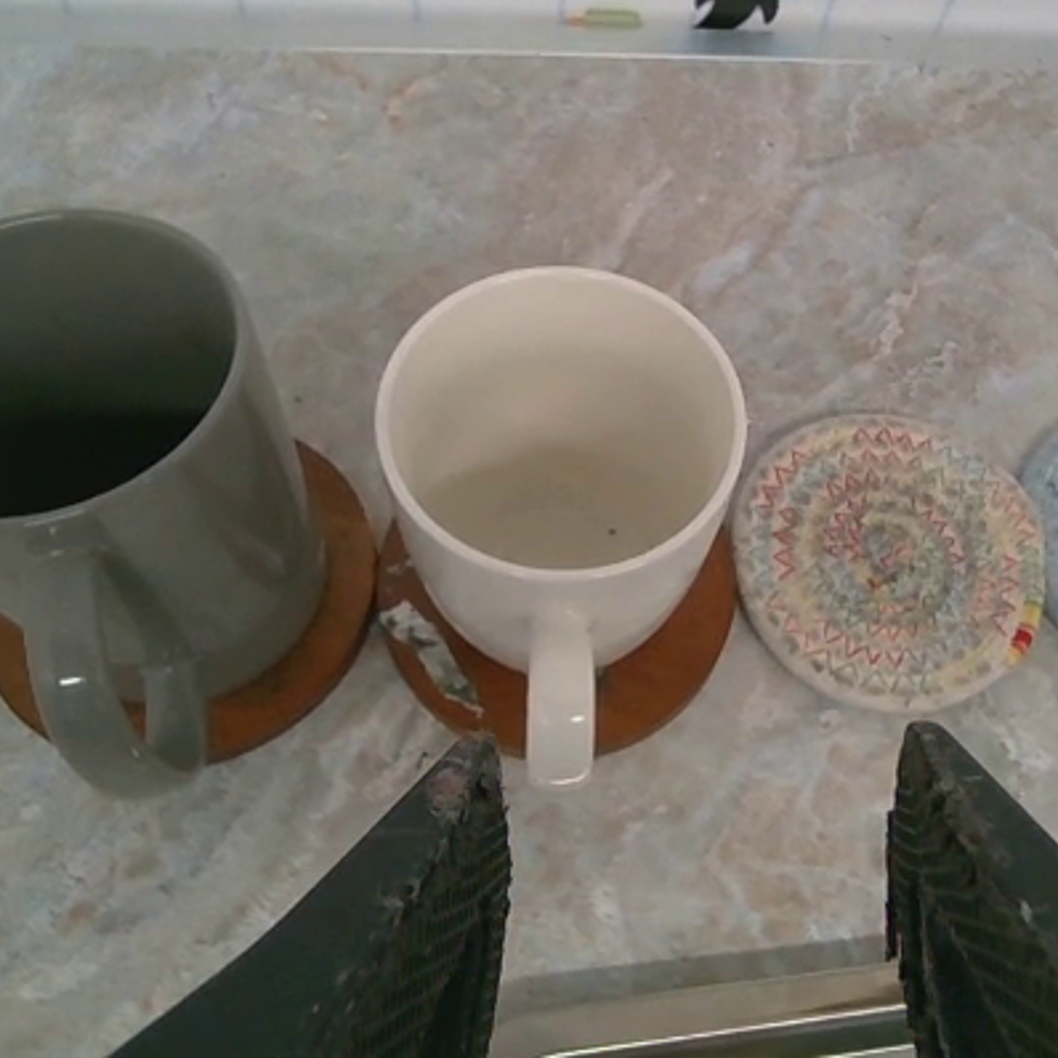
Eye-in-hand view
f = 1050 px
If the grey mug located at (59,408) were turned to face the white mug located at (562,413), would it be facing to the left or right in the photo?
Right.
Which way, left or right in the camera's view, would the white mug located at (562,413) move if kicked on the side turned toward the grey mug located at (59,408)?
Right.
